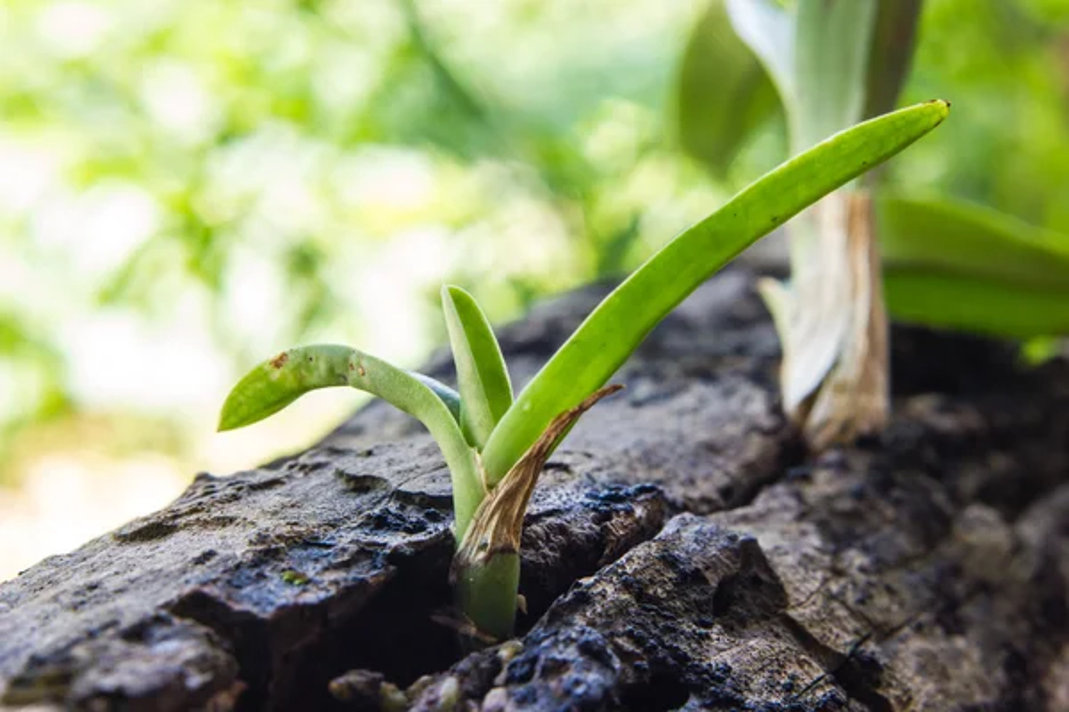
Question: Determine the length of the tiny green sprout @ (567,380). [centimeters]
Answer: 9.3

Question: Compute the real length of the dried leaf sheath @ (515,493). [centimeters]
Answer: 2.9

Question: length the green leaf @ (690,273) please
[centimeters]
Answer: 6.8

